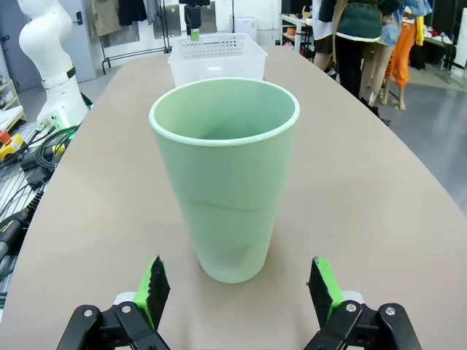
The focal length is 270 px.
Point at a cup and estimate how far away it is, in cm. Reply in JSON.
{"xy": [224, 182], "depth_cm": 13.5}
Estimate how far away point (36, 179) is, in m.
0.547
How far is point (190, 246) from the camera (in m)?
0.262
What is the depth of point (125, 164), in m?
0.367
